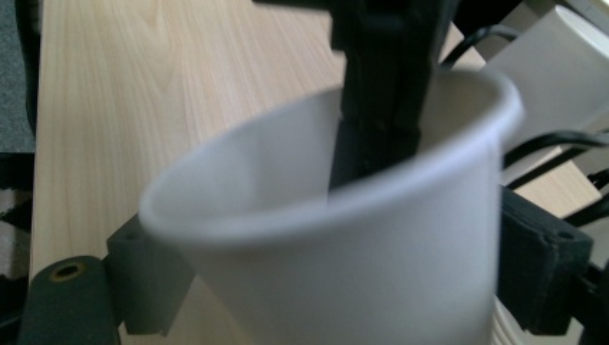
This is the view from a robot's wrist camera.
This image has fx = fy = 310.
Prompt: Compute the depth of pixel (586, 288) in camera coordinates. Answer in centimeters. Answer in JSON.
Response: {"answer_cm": 6.4}

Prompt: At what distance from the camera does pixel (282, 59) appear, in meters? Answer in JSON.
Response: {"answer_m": 0.300}

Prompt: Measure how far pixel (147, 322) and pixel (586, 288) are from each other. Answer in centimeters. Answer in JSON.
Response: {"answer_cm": 9.4}

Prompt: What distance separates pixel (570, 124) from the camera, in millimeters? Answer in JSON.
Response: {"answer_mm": 153}

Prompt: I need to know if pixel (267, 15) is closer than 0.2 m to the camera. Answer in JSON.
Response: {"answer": false}

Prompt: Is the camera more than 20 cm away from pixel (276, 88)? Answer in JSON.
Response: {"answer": true}

